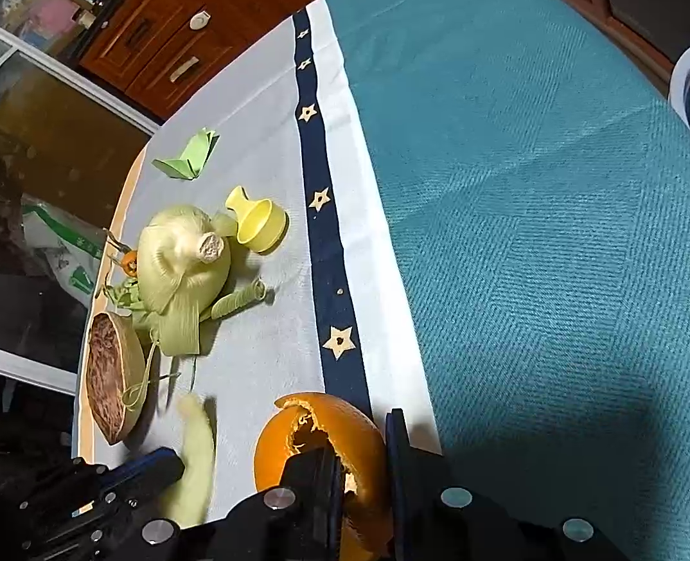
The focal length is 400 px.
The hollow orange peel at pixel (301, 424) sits 0.108 meters from the camera.
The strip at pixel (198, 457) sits 0.202 meters from the camera.
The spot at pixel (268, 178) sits 0.271 meters from the camera.
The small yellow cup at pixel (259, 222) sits 0.226 meters from the camera.
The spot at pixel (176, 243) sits 0.202 meters from the camera.
